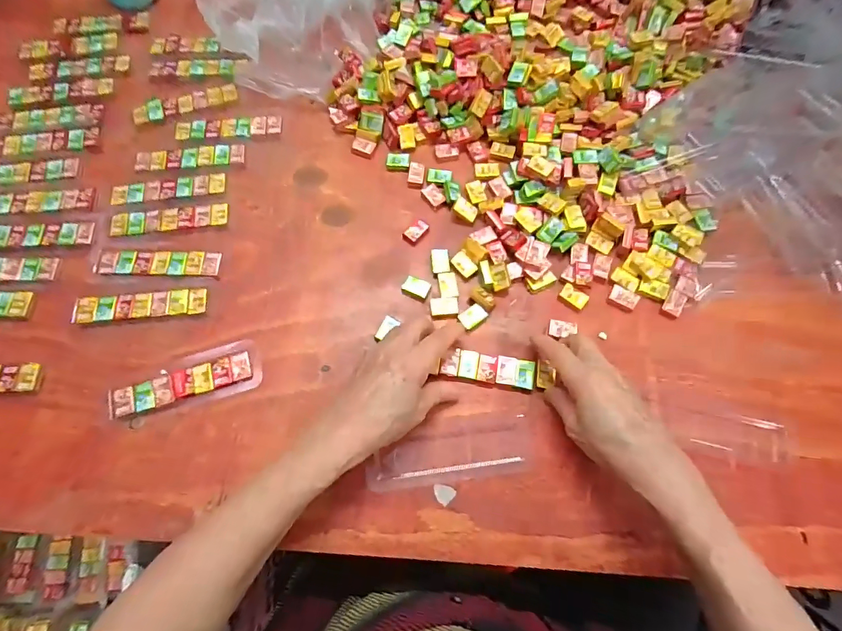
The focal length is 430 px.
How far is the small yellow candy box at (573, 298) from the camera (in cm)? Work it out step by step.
Endpoints: (561, 289), (586, 305)
Actual span ≈ 2.8 cm
Span in pixels = sqrt((586 - 561)^2 + (305 - 289)^2) = 30 px
Depth = focal length * actual span / span in pixels = 430 * 2.8 / 30 = 40.1 cm
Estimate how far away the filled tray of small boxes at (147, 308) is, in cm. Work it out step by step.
Endpoints: (73, 312), (207, 300)
Actual span ≈ 12.9 cm
Span in pixels = sqrt((207 - 73)^2 + (312 - 300)^2) = 135 px
Depth = focal length * actual span / span in pixels = 430 * 12.9 / 135 = 41.1 cm
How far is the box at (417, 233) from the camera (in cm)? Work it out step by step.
Endpoints: (424, 221), (406, 241)
Actual span ≈ 2.7 cm
Span in pixels = sqrt((424 - 406)^2 + (241 - 221)^2) = 27 px
Depth = focal length * actual span / span in pixels = 430 * 2.7 / 27 = 43.0 cm
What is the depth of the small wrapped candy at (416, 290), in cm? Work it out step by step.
Endpoints: (403, 282), (429, 294)
Actual span ≈ 2.7 cm
Span in pixels = sqrt((429 - 403)^2 + (294 - 282)^2) = 29 px
Depth = focal length * actual span / span in pixels = 430 * 2.7 / 29 = 40.0 cm
